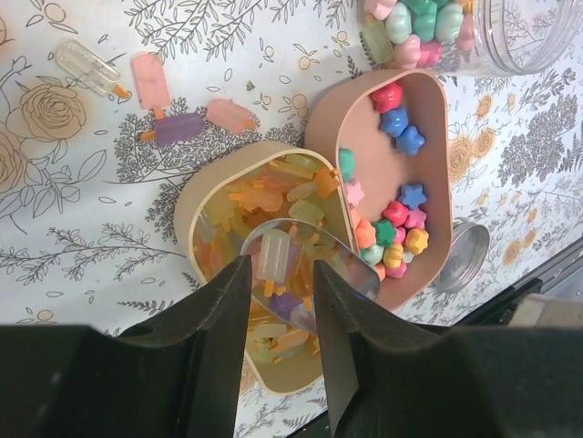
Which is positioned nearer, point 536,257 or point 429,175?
point 429,175

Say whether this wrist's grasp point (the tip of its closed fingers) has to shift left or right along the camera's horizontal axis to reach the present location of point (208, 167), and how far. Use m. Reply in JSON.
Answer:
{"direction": "left", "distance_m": 0.044}

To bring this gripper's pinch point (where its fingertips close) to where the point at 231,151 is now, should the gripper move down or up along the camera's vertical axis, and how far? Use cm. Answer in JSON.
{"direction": "up", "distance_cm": 6.3}

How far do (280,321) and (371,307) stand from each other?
19.8cm

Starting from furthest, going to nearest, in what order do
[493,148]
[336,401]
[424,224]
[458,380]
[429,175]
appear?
[493,148] > [424,224] > [429,175] > [336,401] > [458,380]

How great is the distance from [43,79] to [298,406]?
1.124ft

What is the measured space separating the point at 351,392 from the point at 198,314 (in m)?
0.041

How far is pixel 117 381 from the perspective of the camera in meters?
0.038

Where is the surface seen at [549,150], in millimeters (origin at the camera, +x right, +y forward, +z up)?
(330, 439, 90)

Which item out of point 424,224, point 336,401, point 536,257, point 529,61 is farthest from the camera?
point 536,257

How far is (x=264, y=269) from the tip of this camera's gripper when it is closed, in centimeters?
5.0

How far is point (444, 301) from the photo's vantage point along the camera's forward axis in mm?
435

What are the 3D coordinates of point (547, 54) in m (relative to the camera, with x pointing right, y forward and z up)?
(0.149, 0.200, 0.095)

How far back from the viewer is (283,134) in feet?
0.792

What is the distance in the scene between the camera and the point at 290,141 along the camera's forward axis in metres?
0.246

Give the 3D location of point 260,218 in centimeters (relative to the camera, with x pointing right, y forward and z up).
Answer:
(-1.5, 23.1, 0.2)

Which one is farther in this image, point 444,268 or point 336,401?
point 444,268

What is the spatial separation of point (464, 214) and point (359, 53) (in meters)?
0.231

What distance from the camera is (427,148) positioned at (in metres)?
0.279

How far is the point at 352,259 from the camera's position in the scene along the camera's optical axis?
0.243 meters

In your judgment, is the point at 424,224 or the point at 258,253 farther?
the point at 424,224

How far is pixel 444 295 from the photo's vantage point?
43.0 centimetres

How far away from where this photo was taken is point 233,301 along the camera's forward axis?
3.89 inches

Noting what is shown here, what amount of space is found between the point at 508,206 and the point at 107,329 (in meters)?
0.449

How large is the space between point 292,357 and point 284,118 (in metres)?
0.191

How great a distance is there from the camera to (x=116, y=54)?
0.581ft

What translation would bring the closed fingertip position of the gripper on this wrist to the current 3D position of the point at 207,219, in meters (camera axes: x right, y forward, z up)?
(-0.044, 0.063, 0.020)
